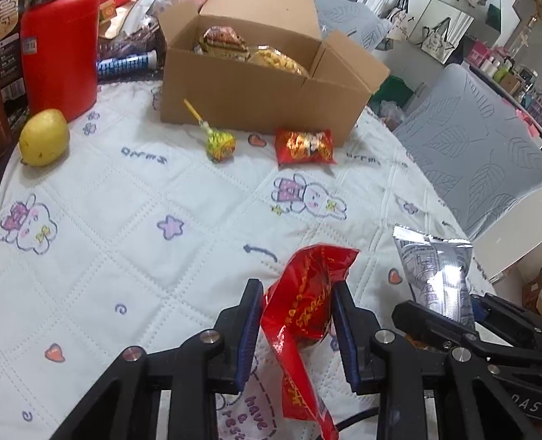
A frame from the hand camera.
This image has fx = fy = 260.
### Need depth of the spot at pixel x=331, y=144 from the camera. I need it in metres. Answer in a sentence.
I'd estimate 0.288 m.

### Give me the depth of the spot at pixel x=265, y=29. I need it in metres. Answer in a sentence.
It's 0.371 m away.

### I want to know how far the spot at pixel x=126, y=358 is from the camera. I need it in metres. Tell me briefly.
Close to 0.067 m.

### Please give distance of the spot at pixel x=126, y=358 from the spot at pixel x=348, y=207. I need it in metres. Tell me briefly.
Straight line: 0.239 m.

### If you measured from the camera, would the spot at pixel x=406, y=179 or the spot at pixel x=133, y=126 be closer? Answer in a sentence.
The spot at pixel x=133, y=126 is nearer the lens.

